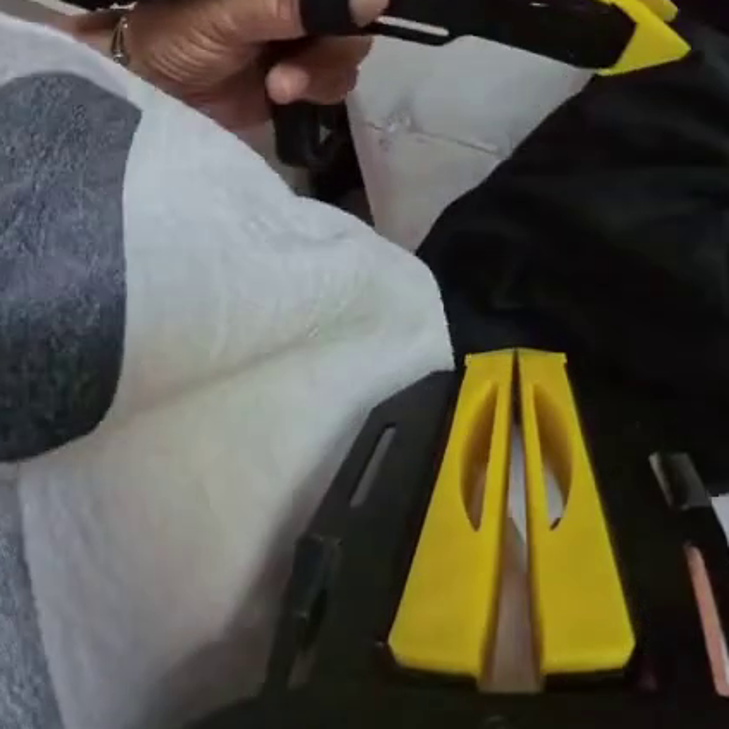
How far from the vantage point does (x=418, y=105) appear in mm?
333

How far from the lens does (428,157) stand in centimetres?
31.6

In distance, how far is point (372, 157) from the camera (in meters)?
0.36

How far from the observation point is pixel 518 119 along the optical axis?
0.27m

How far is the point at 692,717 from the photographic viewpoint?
0.04 metres

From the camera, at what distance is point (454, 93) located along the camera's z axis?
31.1 centimetres

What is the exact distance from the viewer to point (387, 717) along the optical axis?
47 millimetres
